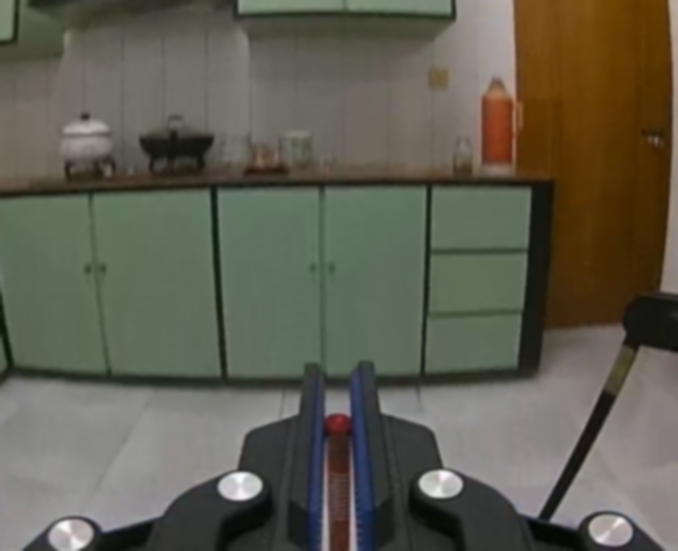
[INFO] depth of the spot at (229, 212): 6.0 ft
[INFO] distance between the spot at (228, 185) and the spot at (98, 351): 2.7 ft
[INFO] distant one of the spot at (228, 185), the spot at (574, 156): the spot at (574, 156)
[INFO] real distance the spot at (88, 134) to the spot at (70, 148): 0.3 ft
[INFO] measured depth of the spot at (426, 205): 6.0 ft
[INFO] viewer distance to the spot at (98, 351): 6.4 ft
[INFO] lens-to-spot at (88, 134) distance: 6.4 ft
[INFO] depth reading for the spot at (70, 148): 6.3 ft
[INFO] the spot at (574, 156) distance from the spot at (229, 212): 5.2 ft
